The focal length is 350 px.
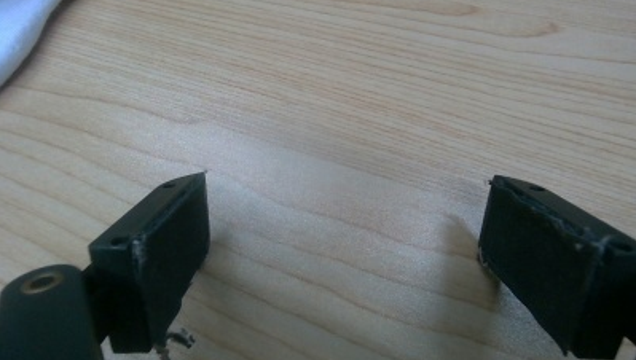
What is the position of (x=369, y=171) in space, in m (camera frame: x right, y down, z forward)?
(0.017, -0.003, 0.113)

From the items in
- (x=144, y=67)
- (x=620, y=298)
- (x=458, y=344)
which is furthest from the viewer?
(x=144, y=67)

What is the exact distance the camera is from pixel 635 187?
0.113m

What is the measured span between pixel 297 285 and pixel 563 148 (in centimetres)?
10.1

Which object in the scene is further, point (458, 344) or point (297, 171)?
point (297, 171)

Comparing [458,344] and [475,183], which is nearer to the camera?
[458,344]

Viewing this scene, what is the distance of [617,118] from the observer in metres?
0.125

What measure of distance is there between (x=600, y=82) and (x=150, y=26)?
181mm

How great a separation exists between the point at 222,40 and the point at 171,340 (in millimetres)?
112

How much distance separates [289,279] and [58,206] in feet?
0.251

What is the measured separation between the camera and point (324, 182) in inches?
4.38

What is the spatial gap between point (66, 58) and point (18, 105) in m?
0.026

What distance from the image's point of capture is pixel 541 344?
9.0 centimetres

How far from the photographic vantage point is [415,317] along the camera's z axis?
0.093 m

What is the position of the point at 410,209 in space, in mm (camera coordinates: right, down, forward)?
(28, 9, 108)

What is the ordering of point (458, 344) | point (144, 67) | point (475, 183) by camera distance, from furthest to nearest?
point (144, 67) → point (475, 183) → point (458, 344)

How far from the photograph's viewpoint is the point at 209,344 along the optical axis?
8.8 centimetres

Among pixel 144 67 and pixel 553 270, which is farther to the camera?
pixel 144 67

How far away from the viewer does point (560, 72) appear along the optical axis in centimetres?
13.6

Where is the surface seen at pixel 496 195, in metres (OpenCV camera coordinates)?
(0.042, 0.004, 0.082)

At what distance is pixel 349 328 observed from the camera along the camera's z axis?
0.091 metres

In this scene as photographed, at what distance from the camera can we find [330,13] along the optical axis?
150mm

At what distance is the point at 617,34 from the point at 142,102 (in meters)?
0.193
